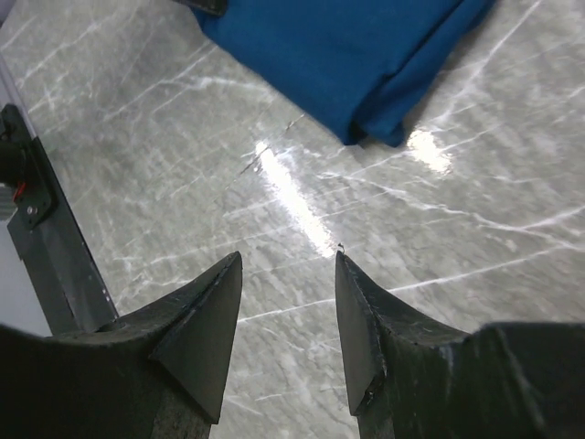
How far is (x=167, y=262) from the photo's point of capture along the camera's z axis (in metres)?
0.404

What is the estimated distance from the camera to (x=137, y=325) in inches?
3.02

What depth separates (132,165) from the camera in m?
0.434

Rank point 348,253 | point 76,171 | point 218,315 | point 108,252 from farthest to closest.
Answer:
point 76,171 > point 108,252 > point 348,253 > point 218,315

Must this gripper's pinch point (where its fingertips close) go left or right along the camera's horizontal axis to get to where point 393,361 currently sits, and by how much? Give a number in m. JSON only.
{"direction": "right", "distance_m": 0.020}

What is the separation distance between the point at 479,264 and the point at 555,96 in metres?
0.132

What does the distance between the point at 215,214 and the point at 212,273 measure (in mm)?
266

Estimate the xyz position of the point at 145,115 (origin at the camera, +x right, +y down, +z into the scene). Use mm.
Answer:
(-184, -122, 428)

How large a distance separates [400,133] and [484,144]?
0.064 m

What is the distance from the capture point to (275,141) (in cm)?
35.1

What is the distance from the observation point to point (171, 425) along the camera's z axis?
7.6 cm

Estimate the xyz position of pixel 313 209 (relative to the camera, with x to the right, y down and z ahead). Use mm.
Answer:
(12, -7, 331)

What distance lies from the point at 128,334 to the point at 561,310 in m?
0.283

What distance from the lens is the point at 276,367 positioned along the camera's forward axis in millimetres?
340

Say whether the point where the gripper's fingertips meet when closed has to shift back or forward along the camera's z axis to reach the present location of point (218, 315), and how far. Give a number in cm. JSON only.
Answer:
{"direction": "back", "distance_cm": 4.1}

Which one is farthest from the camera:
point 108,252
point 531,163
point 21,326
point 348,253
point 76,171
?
point 21,326

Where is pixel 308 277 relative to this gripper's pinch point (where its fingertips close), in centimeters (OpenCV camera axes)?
(1.3, 3.6, 18.0)

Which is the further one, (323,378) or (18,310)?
(18,310)

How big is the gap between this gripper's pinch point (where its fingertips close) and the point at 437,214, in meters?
0.179

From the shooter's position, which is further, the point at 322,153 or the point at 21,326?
the point at 21,326

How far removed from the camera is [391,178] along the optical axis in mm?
302

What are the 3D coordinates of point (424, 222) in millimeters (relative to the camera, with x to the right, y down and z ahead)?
(100, 4, 289)

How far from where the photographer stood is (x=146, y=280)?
416 mm

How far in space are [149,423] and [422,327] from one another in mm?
57

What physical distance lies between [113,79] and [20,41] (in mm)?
239

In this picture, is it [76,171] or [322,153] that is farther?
[76,171]

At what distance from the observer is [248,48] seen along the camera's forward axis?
1.090ft
